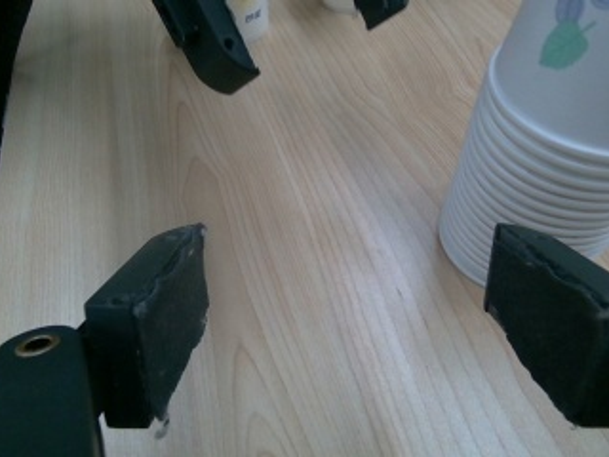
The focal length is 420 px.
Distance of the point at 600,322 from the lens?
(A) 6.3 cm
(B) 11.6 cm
A
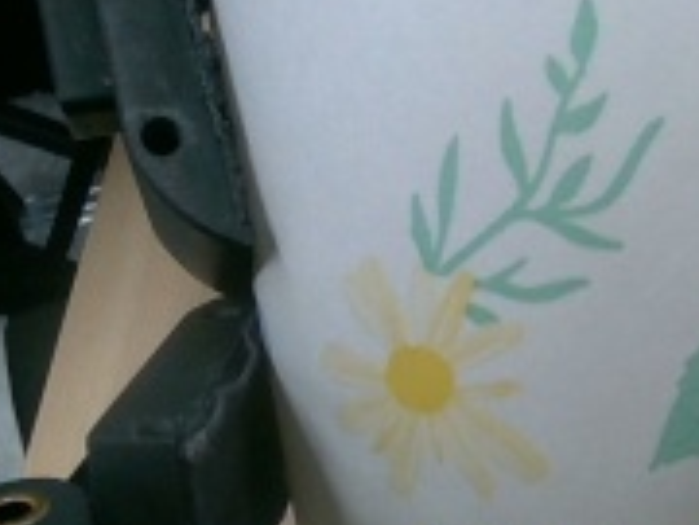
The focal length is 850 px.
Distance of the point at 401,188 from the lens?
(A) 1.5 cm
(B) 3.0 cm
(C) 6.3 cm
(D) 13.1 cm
C
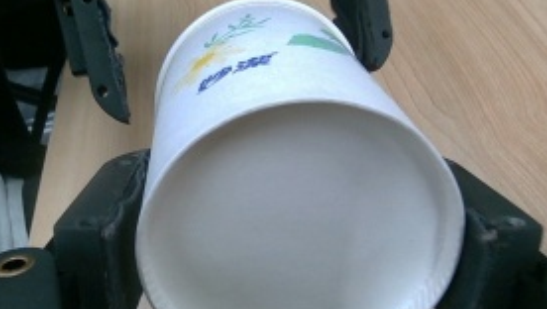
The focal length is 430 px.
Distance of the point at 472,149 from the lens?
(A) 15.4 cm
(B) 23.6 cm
B
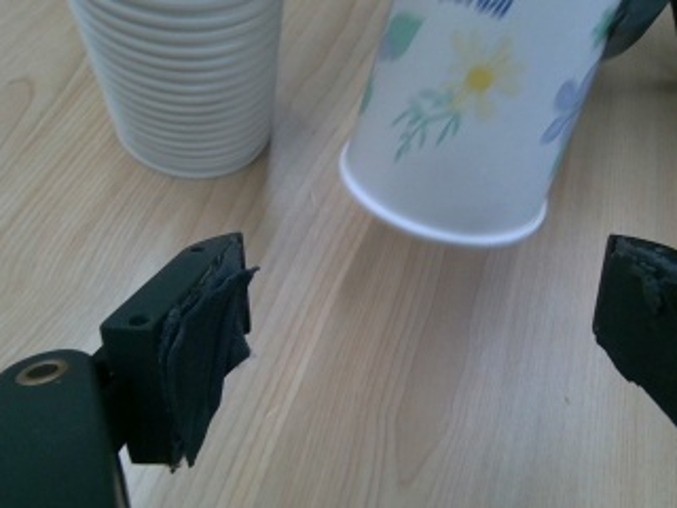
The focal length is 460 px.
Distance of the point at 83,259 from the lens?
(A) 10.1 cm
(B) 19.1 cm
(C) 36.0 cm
B
